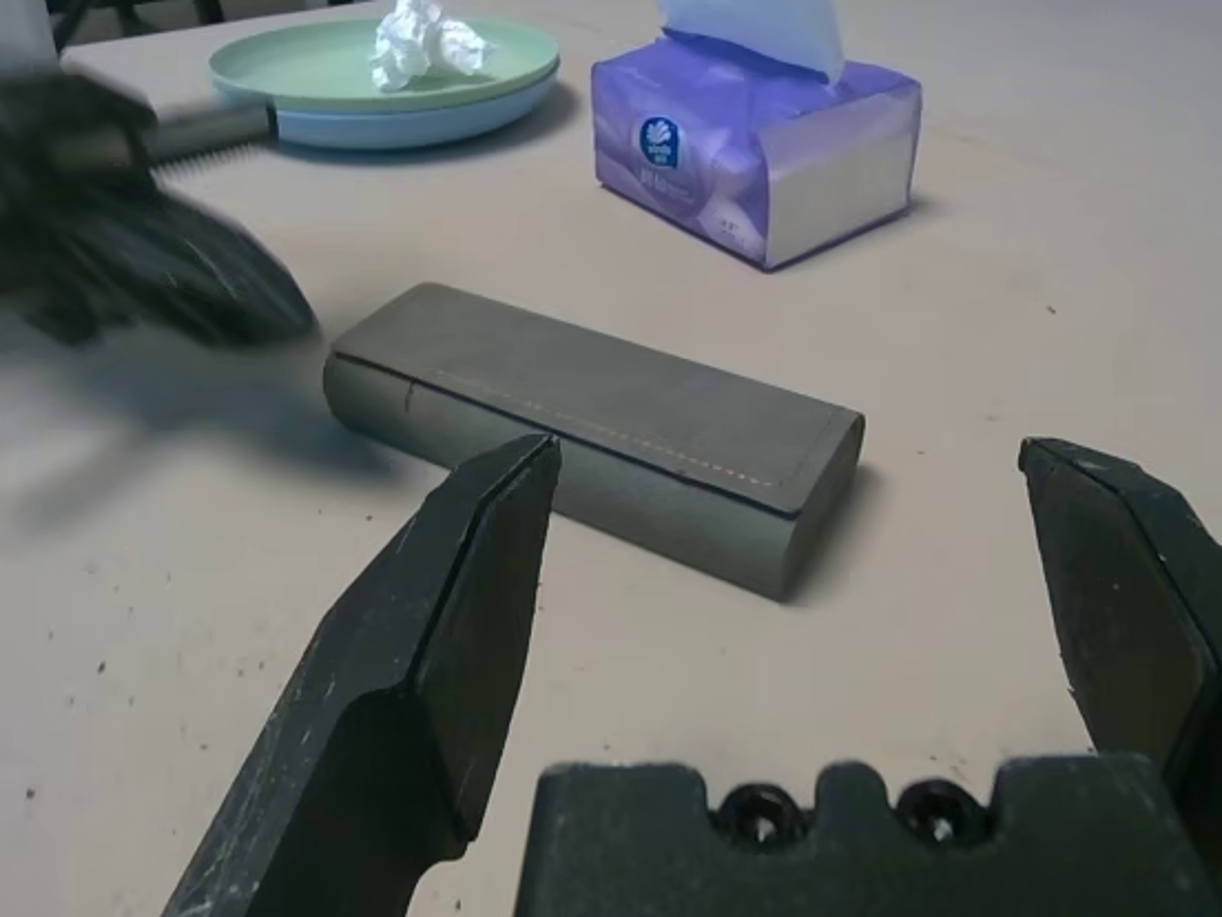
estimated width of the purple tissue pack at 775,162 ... 8.4 cm
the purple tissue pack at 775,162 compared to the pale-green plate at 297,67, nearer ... the purple tissue pack
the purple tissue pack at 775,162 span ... 14.4 cm
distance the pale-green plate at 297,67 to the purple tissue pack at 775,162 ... 34.3 cm
